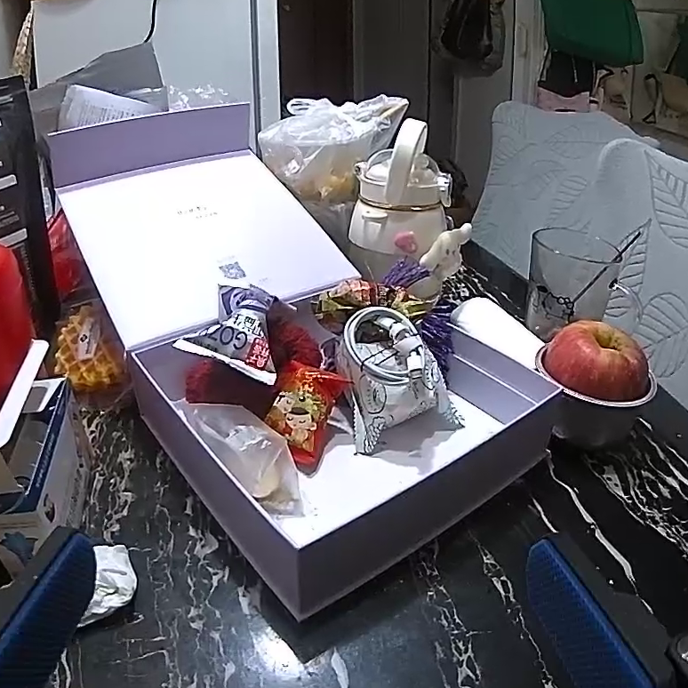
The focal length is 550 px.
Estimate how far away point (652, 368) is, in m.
0.539
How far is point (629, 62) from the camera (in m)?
1.567
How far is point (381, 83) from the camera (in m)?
3.365
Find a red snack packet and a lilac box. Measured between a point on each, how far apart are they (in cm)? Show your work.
Red snack packet: at (306, 398), depth ≈ 37.1 cm
Lilac box: at (172, 206), depth ≈ 49.3 cm
Gap in the image plane ≈ 21.8 cm
Depth gap = 49.3 - 37.1 = 12.2 cm
Total distance = sqrt(gap in the image plane^2 + depth gap^2) = sqrt(21.8^2 + 12.2^2) = 25.0 cm
